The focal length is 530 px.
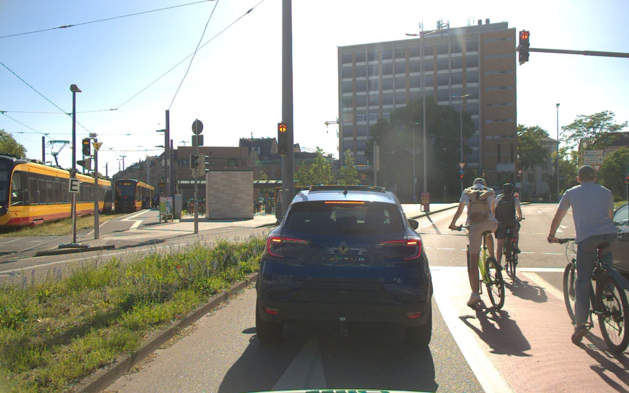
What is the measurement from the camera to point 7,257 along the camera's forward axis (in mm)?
14067

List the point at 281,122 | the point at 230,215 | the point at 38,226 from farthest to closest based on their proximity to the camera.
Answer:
the point at 230,215 > the point at 38,226 > the point at 281,122

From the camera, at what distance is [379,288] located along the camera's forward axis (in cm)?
498

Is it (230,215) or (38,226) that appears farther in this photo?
(230,215)

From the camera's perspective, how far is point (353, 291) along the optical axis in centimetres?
498

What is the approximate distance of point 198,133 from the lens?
22.3 meters

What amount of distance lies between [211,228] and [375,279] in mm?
20176

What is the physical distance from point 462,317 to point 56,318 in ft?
15.8

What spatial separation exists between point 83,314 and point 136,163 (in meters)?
61.8

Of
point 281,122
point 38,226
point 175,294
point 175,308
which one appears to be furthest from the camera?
point 38,226

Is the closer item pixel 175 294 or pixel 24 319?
pixel 24 319

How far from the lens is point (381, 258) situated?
16.2 ft

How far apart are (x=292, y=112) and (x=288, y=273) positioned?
975 centimetres

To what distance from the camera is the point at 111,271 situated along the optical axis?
787cm

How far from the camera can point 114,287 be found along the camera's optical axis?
7641 mm

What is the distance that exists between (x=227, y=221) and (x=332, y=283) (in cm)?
2396

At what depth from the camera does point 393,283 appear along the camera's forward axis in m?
4.89

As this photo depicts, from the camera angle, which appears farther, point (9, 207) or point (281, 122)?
point (9, 207)

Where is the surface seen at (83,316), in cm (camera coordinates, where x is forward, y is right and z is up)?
(594, -266, -132)

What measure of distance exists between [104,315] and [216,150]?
6464 centimetres

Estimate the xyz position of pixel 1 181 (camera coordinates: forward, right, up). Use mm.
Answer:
(24205, -14554, 533)

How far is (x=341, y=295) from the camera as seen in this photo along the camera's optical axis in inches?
194

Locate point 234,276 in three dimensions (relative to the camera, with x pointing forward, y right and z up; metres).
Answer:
(8.64, -1.39, -1.29)
